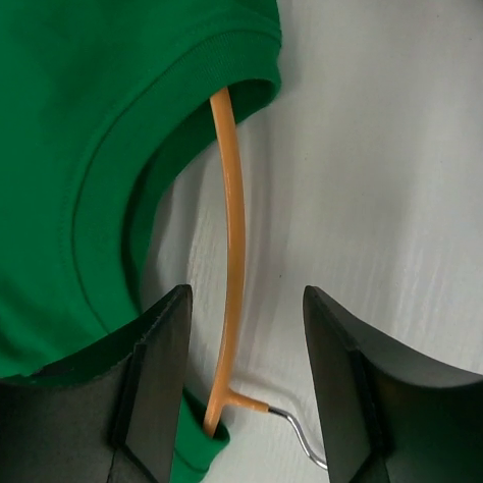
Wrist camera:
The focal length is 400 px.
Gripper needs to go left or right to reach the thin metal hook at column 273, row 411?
Right.
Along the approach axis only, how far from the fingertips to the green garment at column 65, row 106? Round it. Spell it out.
Five centimetres.
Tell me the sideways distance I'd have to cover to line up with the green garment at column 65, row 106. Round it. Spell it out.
Left six centimetres.
